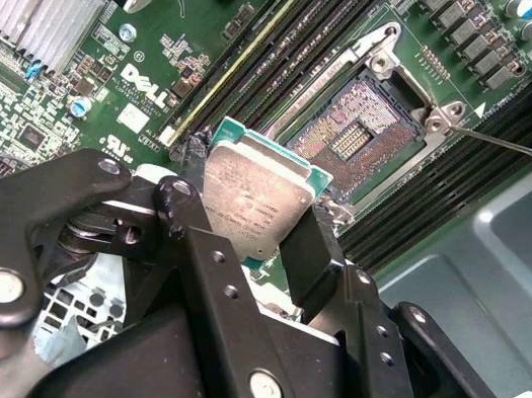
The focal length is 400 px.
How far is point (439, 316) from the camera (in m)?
0.220
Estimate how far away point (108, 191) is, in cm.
10.1
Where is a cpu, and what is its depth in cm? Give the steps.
Pixel: (256, 202)
Edge pixels: (204, 171), (296, 224)
Apparent size = √((296 − 204)² + (224 − 171)²) = 106 px
True size ≈ 4.0 cm
Distance from the camera = focal length × true size ÷ apparent size = 400 × 4.0 ÷ 106 = 15.1 cm
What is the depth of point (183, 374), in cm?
6.7
